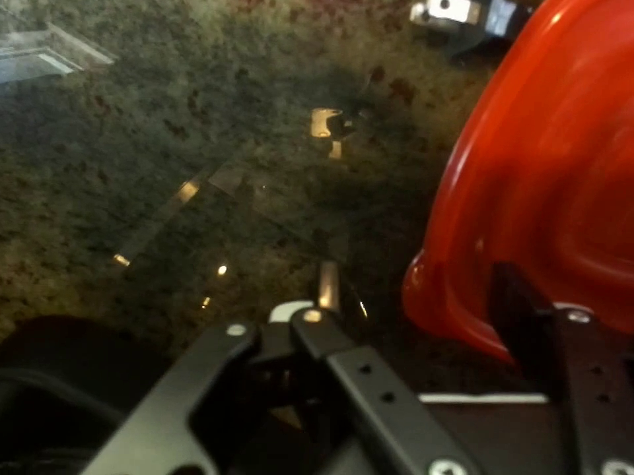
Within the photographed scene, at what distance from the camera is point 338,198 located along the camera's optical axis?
0.202 metres

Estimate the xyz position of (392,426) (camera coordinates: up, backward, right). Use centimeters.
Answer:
(-3.0, -7.8, 1.2)

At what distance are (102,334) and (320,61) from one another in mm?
168

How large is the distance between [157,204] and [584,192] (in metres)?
0.171

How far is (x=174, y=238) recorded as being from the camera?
220 millimetres

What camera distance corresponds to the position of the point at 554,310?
0.128 m

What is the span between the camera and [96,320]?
0.246 meters

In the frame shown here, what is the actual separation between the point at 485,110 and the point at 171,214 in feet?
0.446

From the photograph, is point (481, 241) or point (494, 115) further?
point (481, 241)

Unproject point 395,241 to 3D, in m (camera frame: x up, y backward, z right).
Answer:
(-0.002, -0.208, 0.034)

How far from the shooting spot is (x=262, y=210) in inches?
8.22

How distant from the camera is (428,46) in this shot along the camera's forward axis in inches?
6.81

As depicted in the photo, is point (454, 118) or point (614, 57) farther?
point (454, 118)

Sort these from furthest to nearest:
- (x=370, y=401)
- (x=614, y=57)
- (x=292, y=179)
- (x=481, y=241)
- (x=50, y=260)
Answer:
(x=50, y=260) > (x=292, y=179) > (x=481, y=241) > (x=614, y=57) > (x=370, y=401)

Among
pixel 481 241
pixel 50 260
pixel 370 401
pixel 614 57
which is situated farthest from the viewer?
pixel 50 260

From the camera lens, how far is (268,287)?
0.225m

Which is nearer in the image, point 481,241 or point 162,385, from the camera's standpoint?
point 162,385

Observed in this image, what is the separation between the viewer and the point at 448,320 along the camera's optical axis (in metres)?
0.187

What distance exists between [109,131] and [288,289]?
4.02 inches

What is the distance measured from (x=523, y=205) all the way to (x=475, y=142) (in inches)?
1.29

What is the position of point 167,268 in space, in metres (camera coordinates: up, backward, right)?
(-0.015, -0.227, -0.070)

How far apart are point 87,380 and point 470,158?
18.9cm

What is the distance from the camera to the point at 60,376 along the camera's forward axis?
0.217 metres
